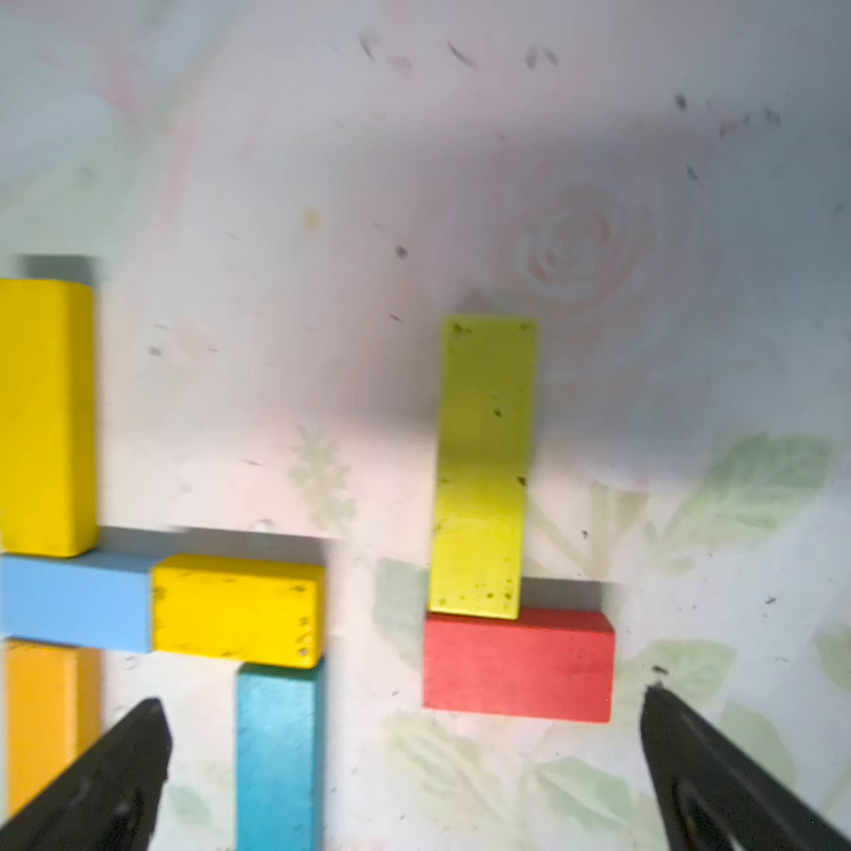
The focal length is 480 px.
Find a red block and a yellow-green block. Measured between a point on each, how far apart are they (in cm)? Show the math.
Red block: pixel (517, 663), depth ~ 15.4 cm
Yellow-green block: pixel (484, 470), depth ~ 15.0 cm
Offset across the image ~ 5.9 cm
Depth offset = 15.4 - 15.0 = 0.4 cm
Distance = sqrt(offset across the image**2 + depth offset**2) = sqrt(5.9**2 + 0.4**2) = 5.9 cm
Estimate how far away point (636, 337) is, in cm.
15.4
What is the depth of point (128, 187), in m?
0.170
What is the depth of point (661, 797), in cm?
8.7
